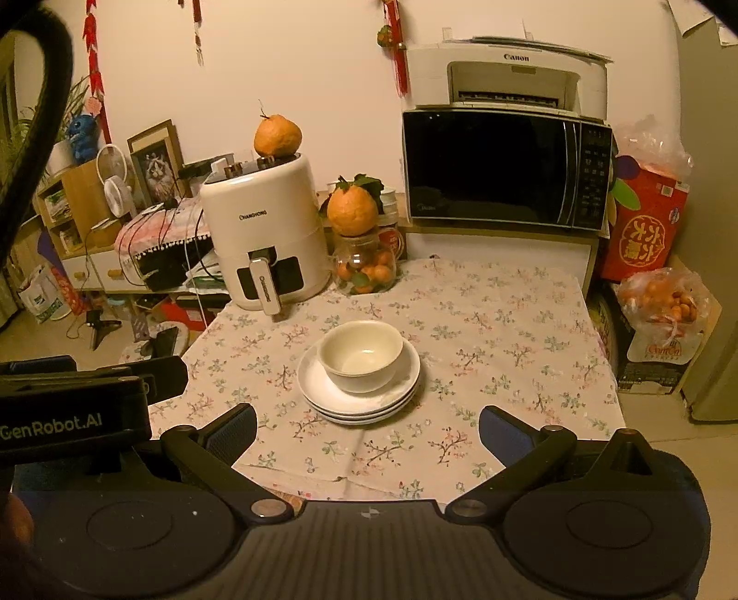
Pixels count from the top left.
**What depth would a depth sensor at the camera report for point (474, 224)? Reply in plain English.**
The camera sees point (474, 224) at a depth of 781 millimeters.

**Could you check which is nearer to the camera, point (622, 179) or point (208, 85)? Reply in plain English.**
Comparing how far point (622, 179) and point (208, 85) are from the camera, the nearer is point (622, 179).

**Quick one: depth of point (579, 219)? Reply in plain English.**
The distance from the camera to point (579, 219) is 635 millimeters.

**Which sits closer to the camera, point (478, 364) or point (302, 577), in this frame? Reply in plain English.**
Of point (478, 364) and point (302, 577), the one in front from the camera's view is point (302, 577).

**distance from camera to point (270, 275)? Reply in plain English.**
Along the camera's viewing axis, point (270, 275) is 611 millimeters out.

